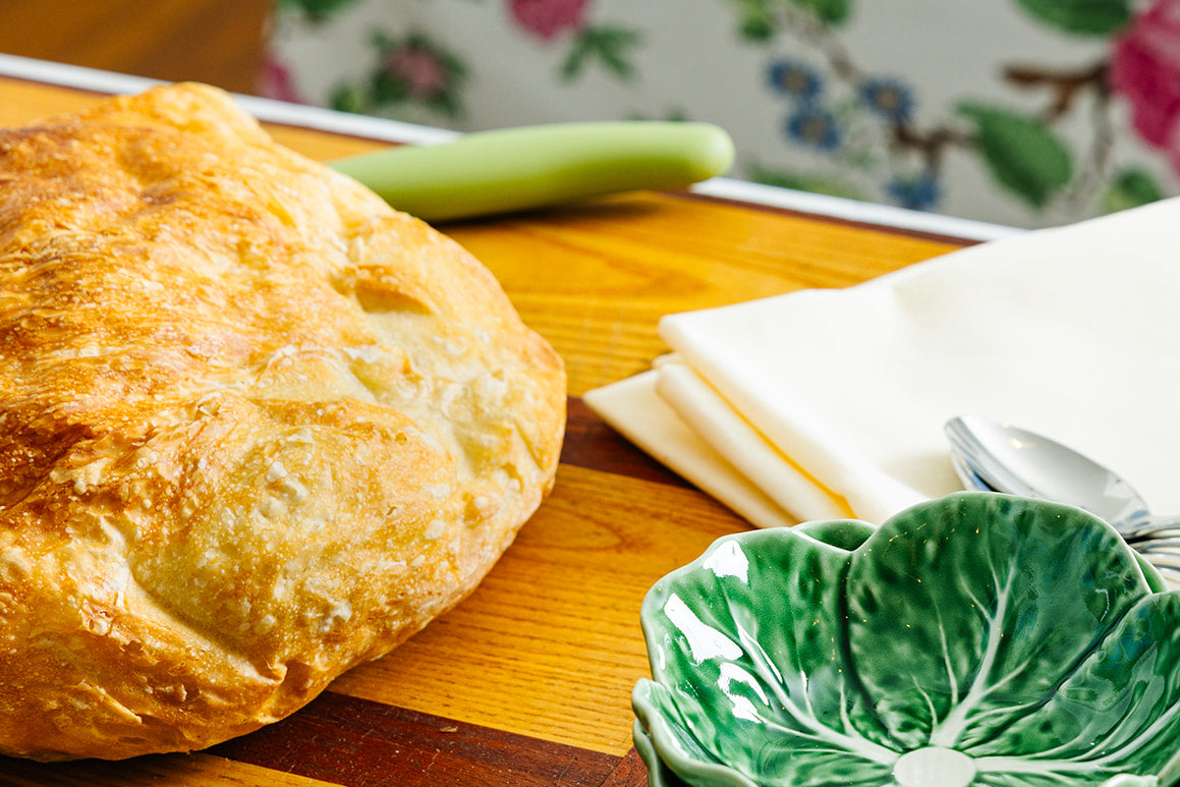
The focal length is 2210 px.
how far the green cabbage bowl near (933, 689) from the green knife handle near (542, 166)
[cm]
The distance is about 31.1 cm.
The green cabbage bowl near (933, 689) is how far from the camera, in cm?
Around 43.8 cm.
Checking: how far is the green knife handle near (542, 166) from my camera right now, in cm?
69.0 cm or so.
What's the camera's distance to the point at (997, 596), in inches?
I'd say 17.4 in.
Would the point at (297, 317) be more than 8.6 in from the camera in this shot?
yes
